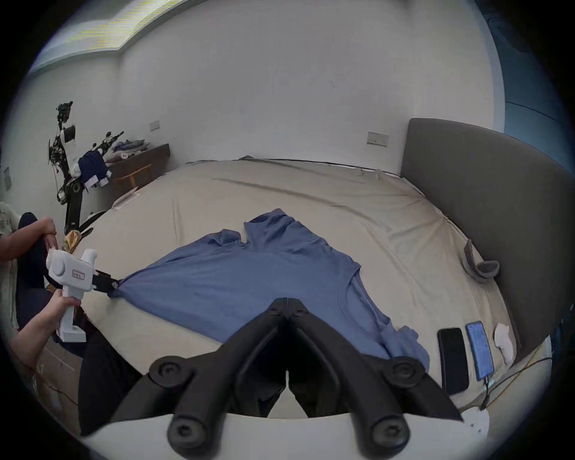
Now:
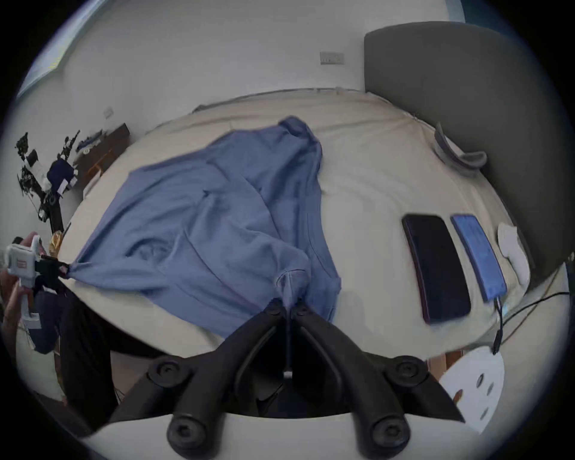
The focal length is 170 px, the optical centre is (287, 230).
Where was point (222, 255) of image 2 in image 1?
hidden
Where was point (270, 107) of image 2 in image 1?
[325, 188]
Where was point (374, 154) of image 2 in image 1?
[420, 271]
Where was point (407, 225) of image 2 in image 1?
[439, 336]
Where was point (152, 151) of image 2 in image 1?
[203, 199]
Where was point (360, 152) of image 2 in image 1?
[411, 269]
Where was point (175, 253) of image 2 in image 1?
hidden
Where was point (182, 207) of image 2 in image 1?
hidden
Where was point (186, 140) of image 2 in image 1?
[245, 204]
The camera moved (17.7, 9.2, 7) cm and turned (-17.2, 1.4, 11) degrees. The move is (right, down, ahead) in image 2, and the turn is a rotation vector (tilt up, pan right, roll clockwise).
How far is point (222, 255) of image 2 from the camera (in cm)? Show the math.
Match in image 1: hidden, so can't triangulate
Depth ≈ 18.9 cm
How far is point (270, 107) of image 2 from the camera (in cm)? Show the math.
Match in image 1: (325, 188)
Lens distortion: too large to triangulate
Depth ≈ 62.9 cm
